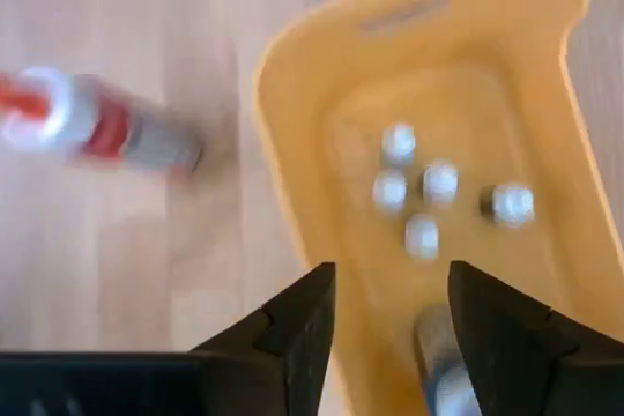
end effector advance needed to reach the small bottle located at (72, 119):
0.052 m
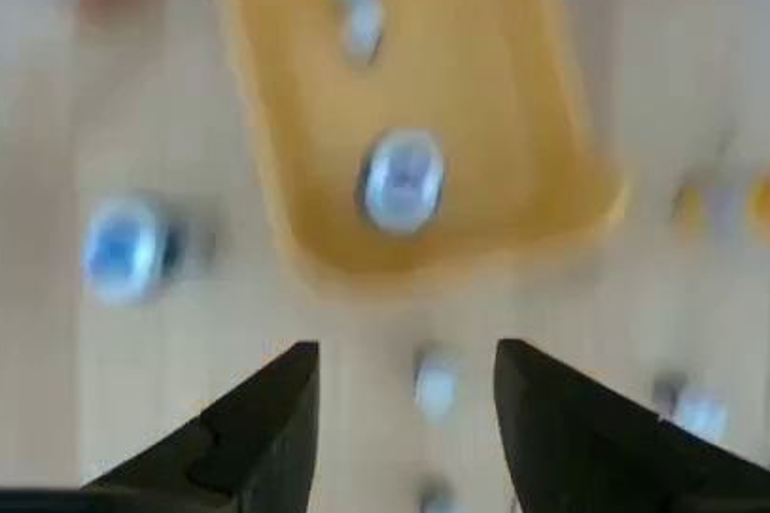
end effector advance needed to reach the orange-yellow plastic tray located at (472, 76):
0.233 m
